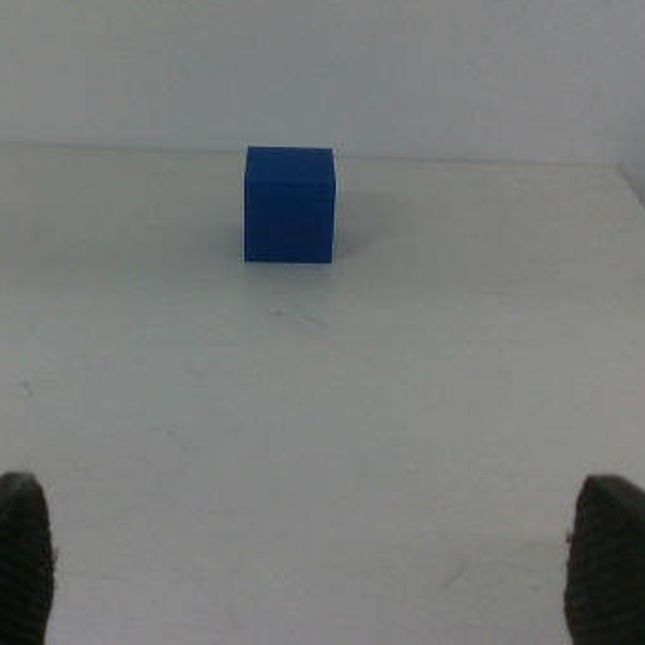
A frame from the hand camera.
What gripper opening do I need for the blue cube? 4.9 centimetres
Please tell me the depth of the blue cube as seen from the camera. 47.3 centimetres
